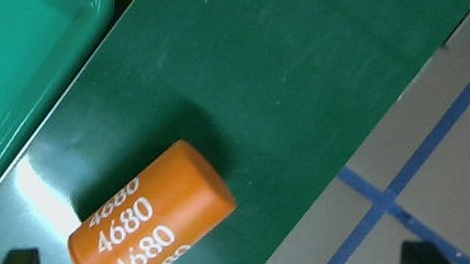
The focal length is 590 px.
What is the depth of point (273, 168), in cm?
32.7
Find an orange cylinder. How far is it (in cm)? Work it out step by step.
Position in the image: (151, 222)
Endpoints: (120, 191), (178, 258)
Apparent size = √((178 - 120)² + (258 - 191)²) = 89 px
Real size ≈ 4.3 cm
Distance = focal length · real size / apparent size = 590 · 4.3 / 89 = 28.5 cm
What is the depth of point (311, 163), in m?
0.33
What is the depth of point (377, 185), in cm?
41.0
